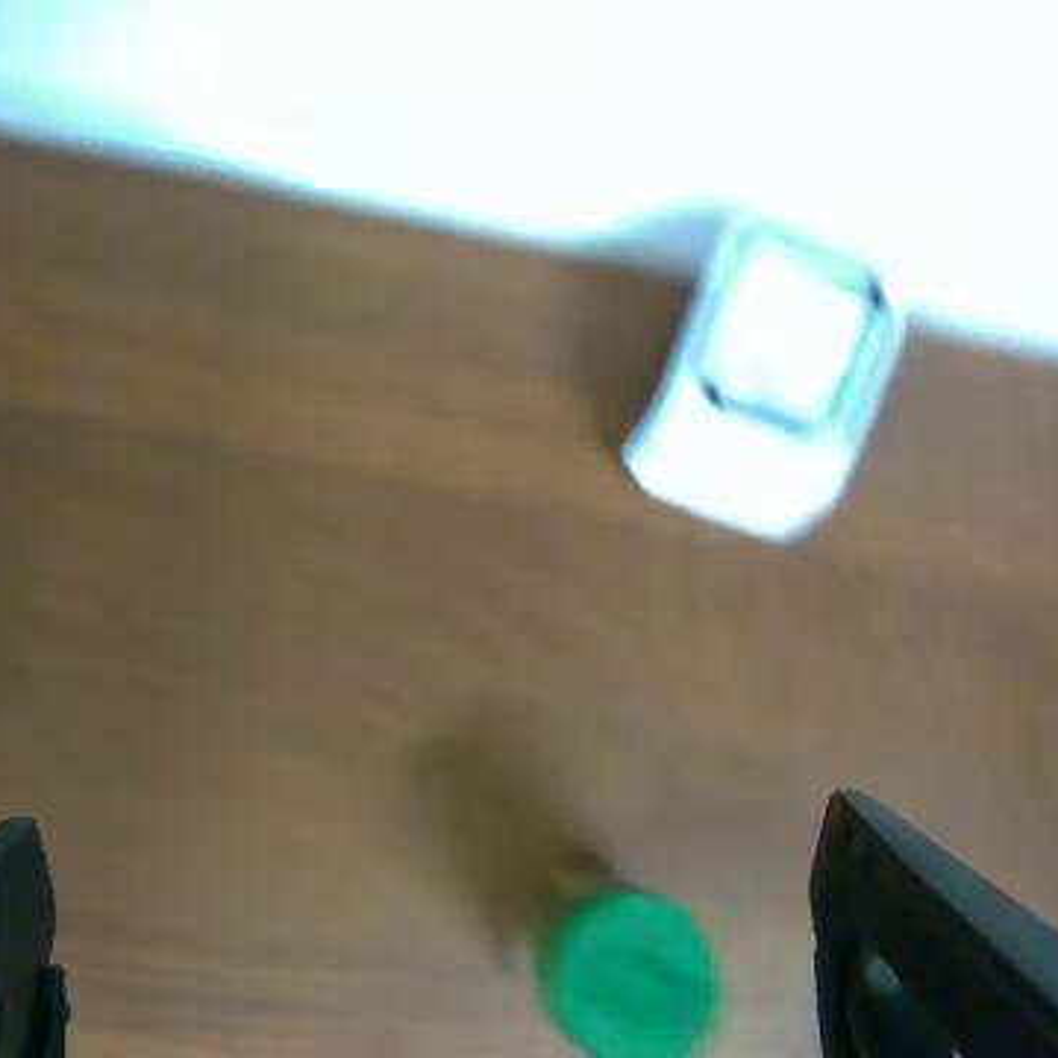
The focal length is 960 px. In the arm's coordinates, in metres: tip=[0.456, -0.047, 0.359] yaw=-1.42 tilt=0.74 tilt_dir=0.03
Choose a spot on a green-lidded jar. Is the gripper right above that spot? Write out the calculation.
Green-lidded jar: at (621, 950)
Going straight down, the gripper lands at: (314, 812)
Gap right in the image ≈ 0.120 m
Gap up in the image ≈ -0.051 m
Image right, in the arm's axes = (cos(yaw), sin(yaw)) = (cos(-1.42), sin(-1.42)) = (0.150, -0.989)
Image up, in the arm's axes = (-sin(yaw), cos(yaw)) = (0.989, 0.150)
Move = gap right · image right + gap up · image up = 0.120 · (0.150, -0.989) + (-0.051) · (0.989, 0.150) = (-0.032, -0.126) m
Goal = tip + move = (0.456, -0.047) + (-0.032, -0.126) = (0.424, -0.173) m
Length of the move = √((-0.032)² + (-0.126)²) = 0.130 m
Lined up (within 0.02 m)? 0.130 ≥ 0.02, so no
